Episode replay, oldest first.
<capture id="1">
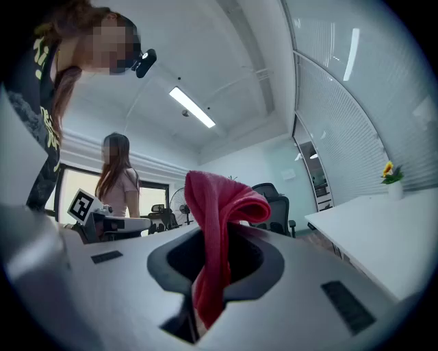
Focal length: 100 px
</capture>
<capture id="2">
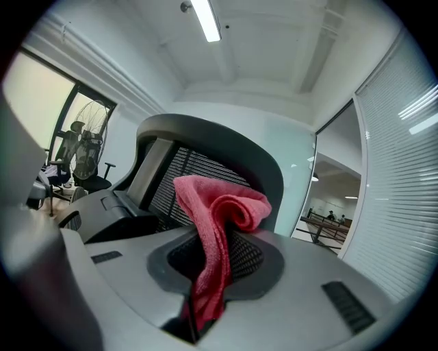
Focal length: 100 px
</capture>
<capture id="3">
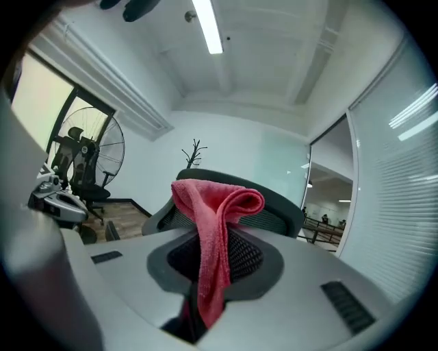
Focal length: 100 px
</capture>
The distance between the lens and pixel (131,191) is 2.1 metres.
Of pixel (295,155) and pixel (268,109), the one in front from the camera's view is pixel (295,155).
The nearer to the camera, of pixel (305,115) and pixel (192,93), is pixel (305,115).
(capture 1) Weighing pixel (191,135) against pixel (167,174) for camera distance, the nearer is pixel (167,174).
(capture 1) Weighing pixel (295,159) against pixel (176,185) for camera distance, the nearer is pixel (295,159).
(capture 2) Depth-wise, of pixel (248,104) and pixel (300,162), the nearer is pixel (300,162).
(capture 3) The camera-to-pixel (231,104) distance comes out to 2.0 metres.
